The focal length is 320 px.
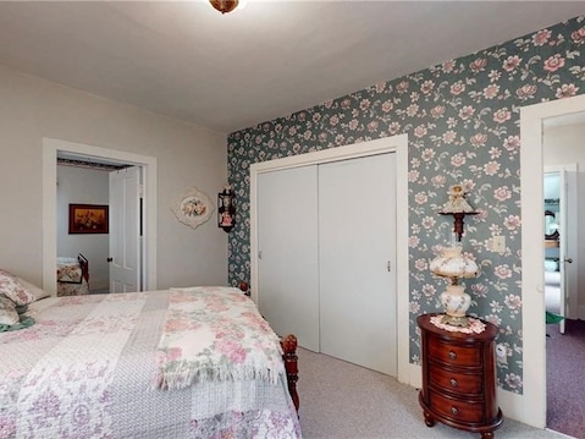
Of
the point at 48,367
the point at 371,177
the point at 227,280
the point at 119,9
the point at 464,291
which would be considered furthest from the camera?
the point at 227,280

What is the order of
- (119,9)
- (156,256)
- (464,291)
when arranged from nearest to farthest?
1. (119,9)
2. (464,291)
3. (156,256)

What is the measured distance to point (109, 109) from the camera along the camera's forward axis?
2.98m

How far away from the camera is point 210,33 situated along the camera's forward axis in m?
1.94

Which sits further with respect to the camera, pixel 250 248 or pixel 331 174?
pixel 250 248

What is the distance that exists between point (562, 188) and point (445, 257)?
2.90 metres

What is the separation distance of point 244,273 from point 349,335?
1.51 metres

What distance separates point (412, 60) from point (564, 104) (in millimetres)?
977

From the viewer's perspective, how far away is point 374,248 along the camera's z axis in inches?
110

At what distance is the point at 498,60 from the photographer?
2.11m

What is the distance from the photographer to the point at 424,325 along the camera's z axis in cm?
203

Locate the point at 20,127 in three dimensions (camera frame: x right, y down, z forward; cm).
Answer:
(-210, -71, 246)

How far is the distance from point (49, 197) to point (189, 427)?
7.53 feet

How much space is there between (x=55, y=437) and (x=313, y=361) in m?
2.26

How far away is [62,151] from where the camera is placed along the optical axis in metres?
2.69

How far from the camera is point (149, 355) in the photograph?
1.30 metres

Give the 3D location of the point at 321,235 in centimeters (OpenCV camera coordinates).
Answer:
(29, 16, 318)

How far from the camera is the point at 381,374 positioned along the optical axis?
273 cm

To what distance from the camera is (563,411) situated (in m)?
2.15

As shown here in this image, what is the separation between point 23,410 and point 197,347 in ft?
1.94

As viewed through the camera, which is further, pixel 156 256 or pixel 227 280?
pixel 227 280

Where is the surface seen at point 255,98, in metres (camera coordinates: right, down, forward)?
(-0.34, -1.13, 2.96)

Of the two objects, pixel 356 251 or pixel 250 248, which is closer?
pixel 356 251
